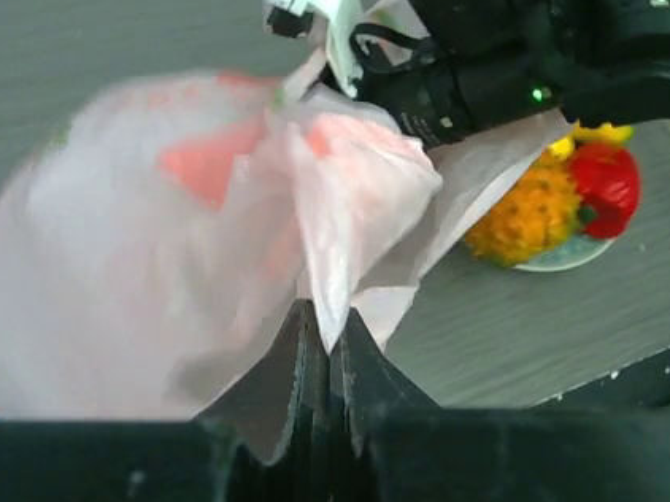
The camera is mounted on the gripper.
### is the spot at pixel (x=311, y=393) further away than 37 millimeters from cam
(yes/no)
yes

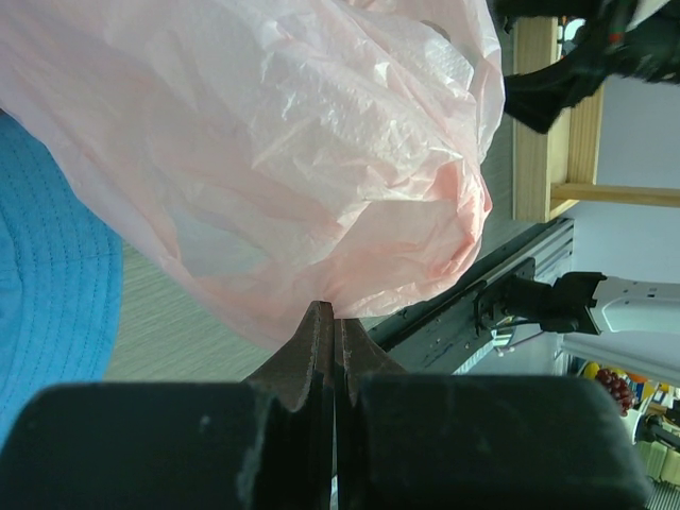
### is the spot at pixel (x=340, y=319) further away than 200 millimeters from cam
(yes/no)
no

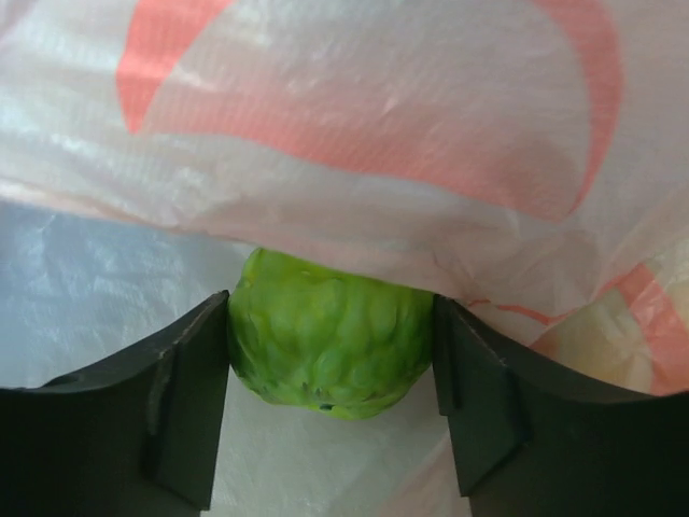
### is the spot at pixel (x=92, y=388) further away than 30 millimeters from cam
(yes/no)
yes

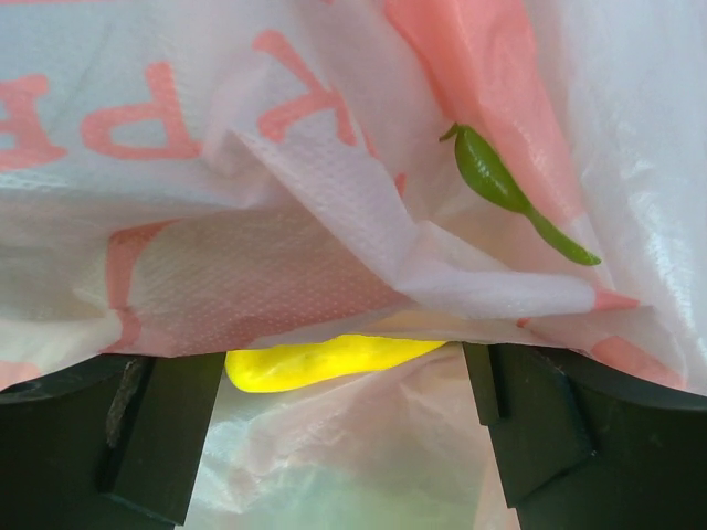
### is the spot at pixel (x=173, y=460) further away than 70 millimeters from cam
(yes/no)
yes

